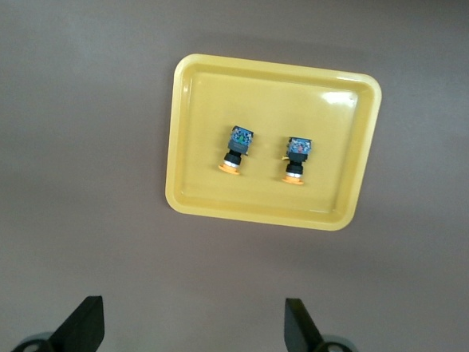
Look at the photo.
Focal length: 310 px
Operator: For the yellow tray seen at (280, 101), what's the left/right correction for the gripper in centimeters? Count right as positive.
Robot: +12.1
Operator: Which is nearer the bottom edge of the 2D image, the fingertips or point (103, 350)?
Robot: point (103, 350)
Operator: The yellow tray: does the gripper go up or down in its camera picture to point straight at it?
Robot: up
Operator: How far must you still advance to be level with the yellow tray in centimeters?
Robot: 37.8
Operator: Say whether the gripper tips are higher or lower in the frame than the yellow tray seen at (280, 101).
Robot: lower
